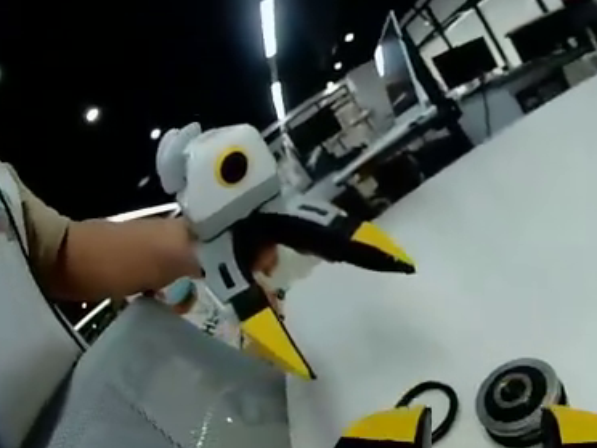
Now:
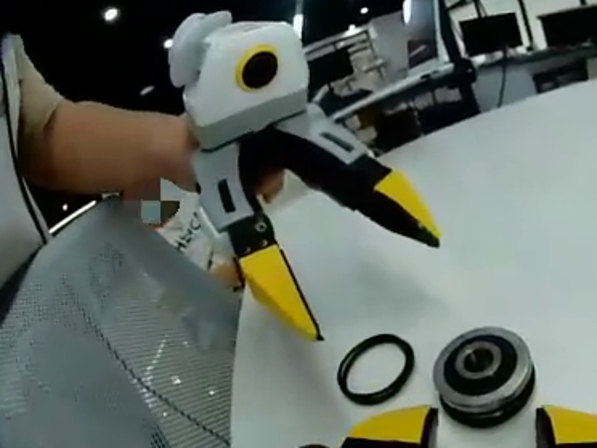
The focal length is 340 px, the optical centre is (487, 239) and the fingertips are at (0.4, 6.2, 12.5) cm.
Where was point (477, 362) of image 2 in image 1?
[511, 392]
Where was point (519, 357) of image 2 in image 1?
[547, 381]
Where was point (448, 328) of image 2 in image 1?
[482, 365]
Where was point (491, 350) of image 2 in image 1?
[523, 380]
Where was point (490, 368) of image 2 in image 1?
[524, 395]
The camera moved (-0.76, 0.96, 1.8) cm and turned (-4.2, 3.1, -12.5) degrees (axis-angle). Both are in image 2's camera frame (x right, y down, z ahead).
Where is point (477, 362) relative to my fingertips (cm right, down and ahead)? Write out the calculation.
Match in image 1: (511, 392)
Lens distortion: small
With the camera's turn undone = (511, 392) rotated by (4.2, -3.1, 12.5) degrees = (462, 363)
Disparity in x = 462 - 477 = -15 px
Pixels from centre = 462 - 487 = -25 px
Depth = (focal length × move right - pixels from centre × move ahead) / disparity = (340 × (-0.76) - (-25) × 1.8) / (-15) = (-258.4 - (-45)) / (-15) = -213.4 / (-15) = 14.2 cm
Right of the camera ≈ -0.4 cm
Down from the camera ≈ 5.4 cm
Offset = (right, down, depth) - fingertips = (-0.4, 5.4, 14.2) - (0.4, 6.2, 12.5) = (-0.8, -0.8, 1.7) cm
Would closing now pinch that exact spot? no
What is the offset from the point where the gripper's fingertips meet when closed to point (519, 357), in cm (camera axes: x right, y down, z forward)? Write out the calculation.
Match in image 1: (547, 381)
Lens distortion: small
With the camera's turn undone = (547, 381) rotated by (4.2, -3.1, 12.5) degrees = (499, 359)
Disparity in x = 499 - 519 = -20 px
Pixels from centre = 499 - 487 = 12 px
Depth = (focal length × move right - pixels from centre × move ahead) / disparity = (340 × (-0.76) - 12 × 1.8) / (-20) = (-258.4 - 21.6) / (-20) = -280 / (-20) = 14.0 cm
Right of the camera ≈ 1.4 cm
Down from the camera ≈ 5.1 cm
Offset = (right, down, depth) - fingertips = (1.4, 5.1, 14.0) - (0.4, 6.2, 12.5) = (1.0, -1.1, 1.5) cm
Would closing now pinch that exact spot? maybe
